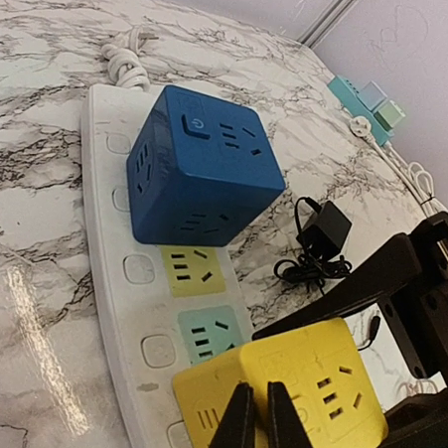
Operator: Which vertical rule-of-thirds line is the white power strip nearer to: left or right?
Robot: Left
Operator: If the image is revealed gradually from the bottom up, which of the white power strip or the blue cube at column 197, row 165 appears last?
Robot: The blue cube
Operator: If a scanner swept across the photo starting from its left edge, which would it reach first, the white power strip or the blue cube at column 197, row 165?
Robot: The white power strip
